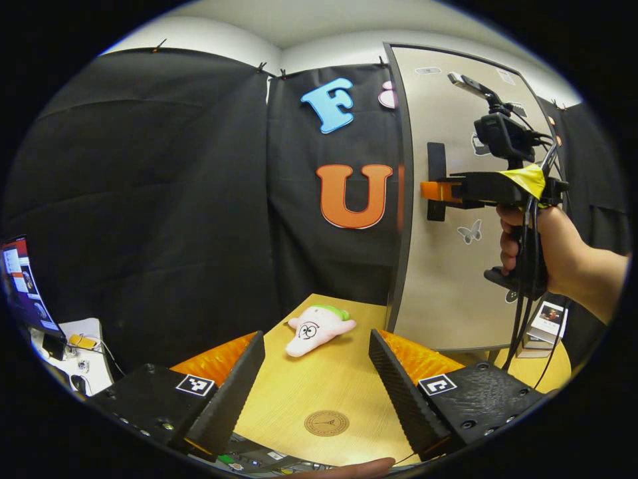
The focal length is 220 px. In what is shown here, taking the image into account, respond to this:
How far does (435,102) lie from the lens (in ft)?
0.844

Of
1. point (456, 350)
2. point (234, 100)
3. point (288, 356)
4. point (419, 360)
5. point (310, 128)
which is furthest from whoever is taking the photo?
point (310, 128)

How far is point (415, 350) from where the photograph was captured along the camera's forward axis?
0.101 meters

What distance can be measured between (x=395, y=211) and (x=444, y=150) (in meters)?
0.545

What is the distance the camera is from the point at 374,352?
12.5cm

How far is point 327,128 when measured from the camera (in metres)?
0.838

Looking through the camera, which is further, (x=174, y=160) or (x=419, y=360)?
(x=174, y=160)

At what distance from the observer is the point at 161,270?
0.541 m

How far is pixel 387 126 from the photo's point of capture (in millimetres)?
756

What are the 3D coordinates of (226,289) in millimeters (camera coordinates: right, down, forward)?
(-365, 219, 759)

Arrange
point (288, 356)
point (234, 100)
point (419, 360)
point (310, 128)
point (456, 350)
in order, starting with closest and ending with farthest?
point (419, 360), point (456, 350), point (288, 356), point (234, 100), point (310, 128)

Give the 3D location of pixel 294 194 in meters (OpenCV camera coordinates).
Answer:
(-0.107, -0.223, 0.908)

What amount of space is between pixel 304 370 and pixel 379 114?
1.075m

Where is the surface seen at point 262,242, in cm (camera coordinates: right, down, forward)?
(-24.5, 1.5, 90.3)

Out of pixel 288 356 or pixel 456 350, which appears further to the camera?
pixel 288 356

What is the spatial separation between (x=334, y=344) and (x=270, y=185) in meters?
0.759

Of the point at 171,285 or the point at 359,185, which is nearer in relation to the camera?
the point at 171,285

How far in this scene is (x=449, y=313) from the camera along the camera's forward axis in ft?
1.063

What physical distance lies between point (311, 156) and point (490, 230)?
0.797 m

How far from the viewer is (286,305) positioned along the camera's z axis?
104.5cm

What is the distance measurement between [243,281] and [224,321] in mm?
214

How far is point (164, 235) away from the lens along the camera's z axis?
0.546 metres

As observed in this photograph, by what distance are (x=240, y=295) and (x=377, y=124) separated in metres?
1.011
